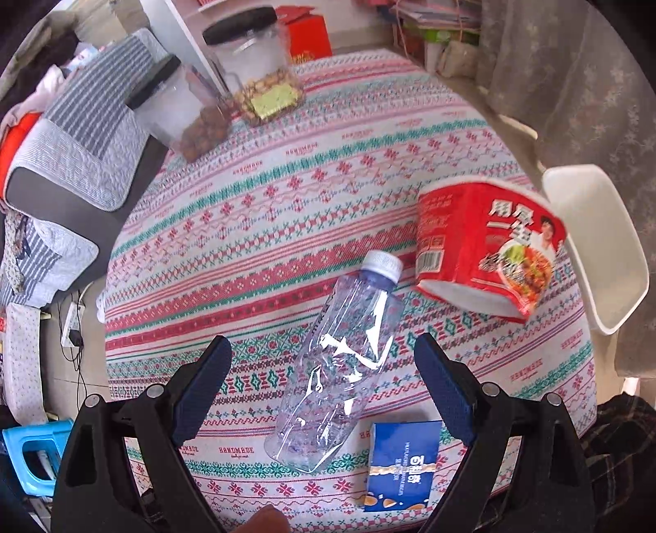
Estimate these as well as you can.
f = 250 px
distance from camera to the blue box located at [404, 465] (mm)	147
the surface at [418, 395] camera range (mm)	180
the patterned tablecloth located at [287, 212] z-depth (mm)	257
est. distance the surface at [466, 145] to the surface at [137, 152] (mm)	716
